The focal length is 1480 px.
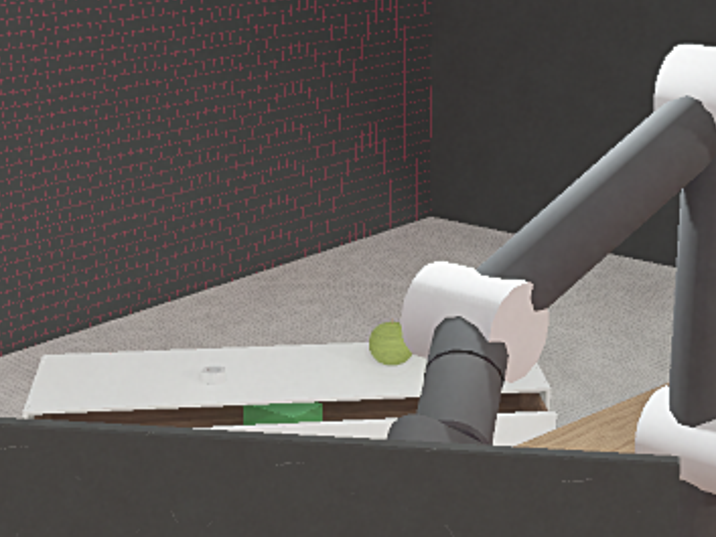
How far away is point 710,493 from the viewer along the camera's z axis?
133.5 cm

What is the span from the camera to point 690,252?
1.281 metres

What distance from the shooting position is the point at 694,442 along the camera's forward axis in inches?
51.71

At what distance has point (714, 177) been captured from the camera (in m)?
1.251

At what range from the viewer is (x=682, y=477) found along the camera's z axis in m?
1.334
